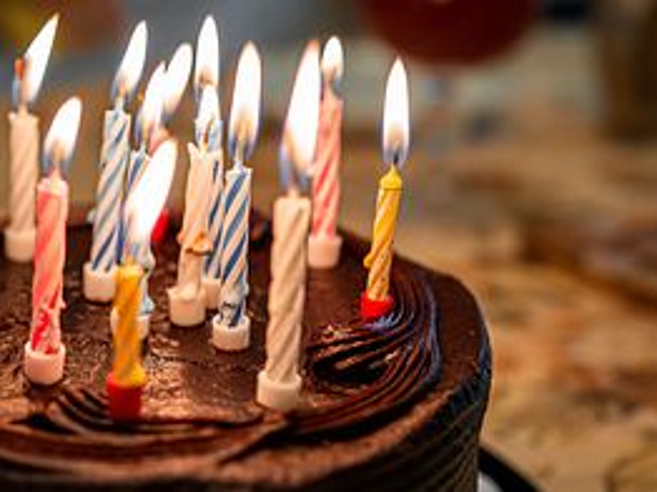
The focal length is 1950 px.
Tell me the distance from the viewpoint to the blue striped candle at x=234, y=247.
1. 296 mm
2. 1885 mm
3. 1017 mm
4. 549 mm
4.
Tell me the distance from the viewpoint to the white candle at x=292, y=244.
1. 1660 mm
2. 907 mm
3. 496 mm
3.
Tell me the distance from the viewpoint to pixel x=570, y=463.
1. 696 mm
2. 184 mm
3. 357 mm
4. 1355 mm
1.
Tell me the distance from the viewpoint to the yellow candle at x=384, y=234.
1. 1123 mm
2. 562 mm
2.
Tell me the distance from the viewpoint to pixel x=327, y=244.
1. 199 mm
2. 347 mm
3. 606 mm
3.
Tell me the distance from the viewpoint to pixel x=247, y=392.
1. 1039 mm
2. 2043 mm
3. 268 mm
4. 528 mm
4.
